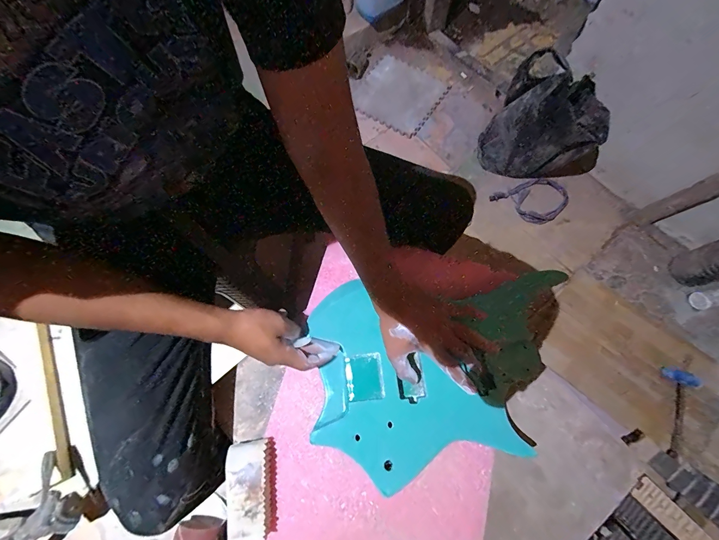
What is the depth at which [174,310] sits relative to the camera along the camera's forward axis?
1.213 ft

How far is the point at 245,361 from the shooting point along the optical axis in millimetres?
524

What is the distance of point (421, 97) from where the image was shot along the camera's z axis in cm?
117.0

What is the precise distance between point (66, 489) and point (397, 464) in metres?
0.920

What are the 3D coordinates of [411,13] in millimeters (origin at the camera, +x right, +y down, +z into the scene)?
(201, -990, 1222)

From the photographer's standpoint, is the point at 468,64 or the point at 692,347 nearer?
the point at 692,347

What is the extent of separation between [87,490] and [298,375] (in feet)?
2.556

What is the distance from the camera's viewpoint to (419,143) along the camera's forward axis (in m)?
1.151

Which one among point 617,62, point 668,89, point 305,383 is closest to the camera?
point 305,383

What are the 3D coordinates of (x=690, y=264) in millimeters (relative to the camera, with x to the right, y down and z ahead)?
(966, -17, 920)

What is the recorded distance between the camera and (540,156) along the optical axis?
36.84 inches

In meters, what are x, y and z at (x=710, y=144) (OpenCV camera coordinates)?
(0.821, -0.293, 0.739)

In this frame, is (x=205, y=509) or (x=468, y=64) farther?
(x=468, y=64)

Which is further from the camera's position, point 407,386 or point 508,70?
point 508,70

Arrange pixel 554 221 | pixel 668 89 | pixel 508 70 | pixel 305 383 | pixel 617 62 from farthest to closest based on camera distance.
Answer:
pixel 508 70 > pixel 554 221 > pixel 617 62 > pixel 668 89 > pixel 305 383

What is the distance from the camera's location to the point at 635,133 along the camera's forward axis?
2.831 ft

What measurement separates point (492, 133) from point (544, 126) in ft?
0.573

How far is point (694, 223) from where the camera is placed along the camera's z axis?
90.3 cm

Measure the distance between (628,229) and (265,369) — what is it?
3.747 feet

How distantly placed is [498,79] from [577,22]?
1.606 feet

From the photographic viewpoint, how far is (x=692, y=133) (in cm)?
75.9

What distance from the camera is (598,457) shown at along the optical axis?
0.455 metres

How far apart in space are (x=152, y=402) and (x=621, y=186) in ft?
4.246
